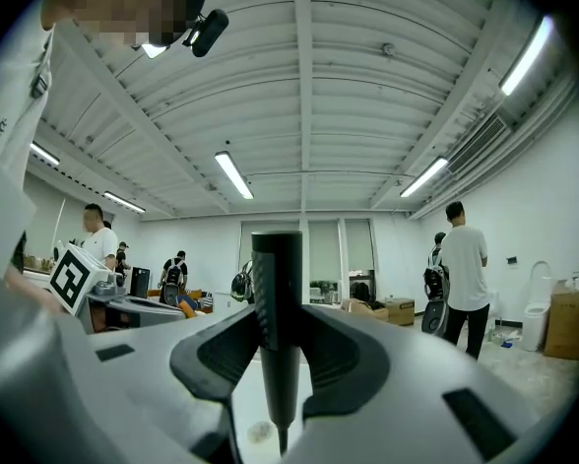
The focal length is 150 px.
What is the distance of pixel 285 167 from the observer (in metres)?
2.286

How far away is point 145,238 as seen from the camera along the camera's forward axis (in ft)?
11.718

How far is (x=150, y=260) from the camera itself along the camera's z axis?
133.70 inches

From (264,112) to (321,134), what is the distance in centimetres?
74.9

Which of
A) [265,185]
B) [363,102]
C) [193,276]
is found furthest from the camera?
[193,276]

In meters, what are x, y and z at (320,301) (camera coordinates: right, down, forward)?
(0.715, 1.597, 3.199)

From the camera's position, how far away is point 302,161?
190.2cm

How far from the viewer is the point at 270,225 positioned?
3.650m

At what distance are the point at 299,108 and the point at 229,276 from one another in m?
3.446

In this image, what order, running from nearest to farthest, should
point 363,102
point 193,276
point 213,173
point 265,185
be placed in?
point 363,102, point 213,173, point 265,185, point 193,276

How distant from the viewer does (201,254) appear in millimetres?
3429

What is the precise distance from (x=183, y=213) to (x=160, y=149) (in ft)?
8.376

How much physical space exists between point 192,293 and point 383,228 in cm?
458.2

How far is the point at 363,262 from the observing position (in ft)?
10.900

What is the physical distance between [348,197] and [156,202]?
465.9 centimetres

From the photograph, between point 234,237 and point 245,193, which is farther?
point 234,237

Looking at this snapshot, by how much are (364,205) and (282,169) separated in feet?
7.079

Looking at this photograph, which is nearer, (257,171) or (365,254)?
(257,171)

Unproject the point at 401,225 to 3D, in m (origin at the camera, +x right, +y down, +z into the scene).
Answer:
(2.840, -0.168, 3.297)

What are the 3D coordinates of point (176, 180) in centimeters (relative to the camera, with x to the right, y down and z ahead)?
(-217.6, -99.3, 235.7)

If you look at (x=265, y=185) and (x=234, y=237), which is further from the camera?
(x=234, y=237)

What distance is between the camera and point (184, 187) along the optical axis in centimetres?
260.9

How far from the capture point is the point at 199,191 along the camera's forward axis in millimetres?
2813
